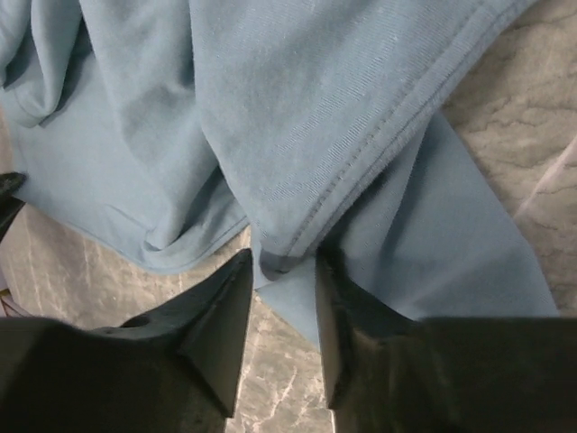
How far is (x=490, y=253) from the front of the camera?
114 mm

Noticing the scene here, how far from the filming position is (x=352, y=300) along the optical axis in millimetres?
91

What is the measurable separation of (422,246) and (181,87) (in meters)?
0.110

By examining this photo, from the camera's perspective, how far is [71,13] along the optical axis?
0.195 metres

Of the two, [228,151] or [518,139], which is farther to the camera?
[228,151]

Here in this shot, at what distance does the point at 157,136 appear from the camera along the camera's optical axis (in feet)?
0.518

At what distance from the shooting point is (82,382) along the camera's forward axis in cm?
3.8

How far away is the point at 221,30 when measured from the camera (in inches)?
4.31

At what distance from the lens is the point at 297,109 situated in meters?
0.111

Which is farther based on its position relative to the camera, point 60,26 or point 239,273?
point 60,26

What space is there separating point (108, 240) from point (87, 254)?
0.074 metres

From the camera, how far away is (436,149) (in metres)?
0.117

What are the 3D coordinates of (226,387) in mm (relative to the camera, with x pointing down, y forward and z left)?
(46, 94, 19)

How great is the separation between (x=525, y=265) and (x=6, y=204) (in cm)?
41.8

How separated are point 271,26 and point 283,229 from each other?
0.064 meters

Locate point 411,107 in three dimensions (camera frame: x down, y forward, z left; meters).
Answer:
(-0.029, 0.095, -0.031)

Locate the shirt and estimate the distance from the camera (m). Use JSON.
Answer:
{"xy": [297, 108], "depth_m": 0.111}

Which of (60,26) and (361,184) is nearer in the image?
(361,184)
